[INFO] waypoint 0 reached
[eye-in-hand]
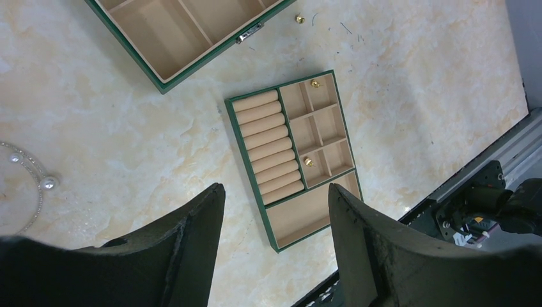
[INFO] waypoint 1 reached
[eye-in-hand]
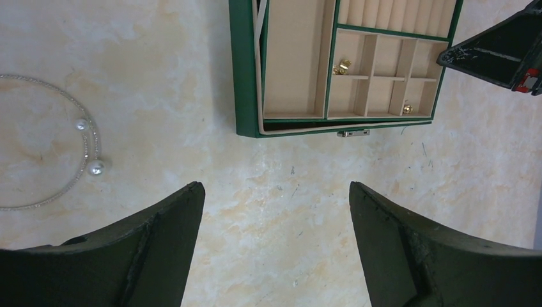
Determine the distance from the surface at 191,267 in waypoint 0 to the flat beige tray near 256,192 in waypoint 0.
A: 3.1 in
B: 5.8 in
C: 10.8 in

C

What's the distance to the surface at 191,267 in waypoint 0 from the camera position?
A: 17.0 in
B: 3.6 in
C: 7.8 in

B

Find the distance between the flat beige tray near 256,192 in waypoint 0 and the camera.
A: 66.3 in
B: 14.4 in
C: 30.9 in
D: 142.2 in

B

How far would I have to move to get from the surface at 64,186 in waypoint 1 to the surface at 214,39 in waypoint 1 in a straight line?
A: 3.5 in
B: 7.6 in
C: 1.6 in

B

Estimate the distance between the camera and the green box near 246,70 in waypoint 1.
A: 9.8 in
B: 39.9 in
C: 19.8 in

A

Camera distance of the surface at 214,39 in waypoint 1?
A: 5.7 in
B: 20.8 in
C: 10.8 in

C

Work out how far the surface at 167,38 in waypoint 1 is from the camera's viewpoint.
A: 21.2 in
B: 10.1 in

B

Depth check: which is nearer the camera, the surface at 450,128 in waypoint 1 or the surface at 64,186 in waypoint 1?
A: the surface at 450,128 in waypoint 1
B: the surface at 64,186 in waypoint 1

B

